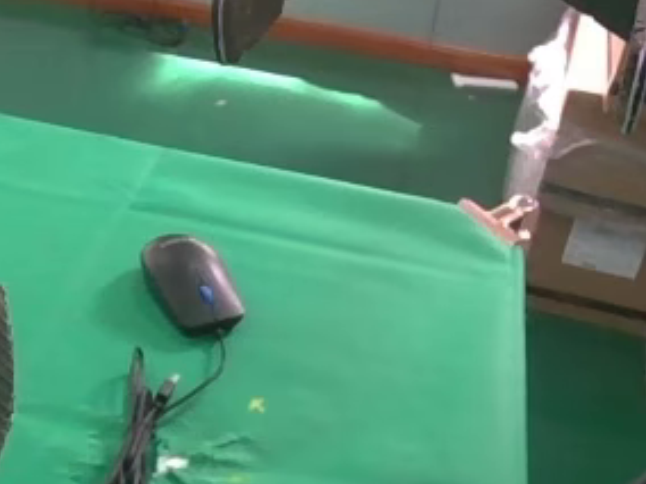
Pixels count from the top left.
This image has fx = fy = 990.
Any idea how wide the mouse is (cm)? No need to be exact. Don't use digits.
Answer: six centimetres
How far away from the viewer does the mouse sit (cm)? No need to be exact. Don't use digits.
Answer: seventy-four centimetres
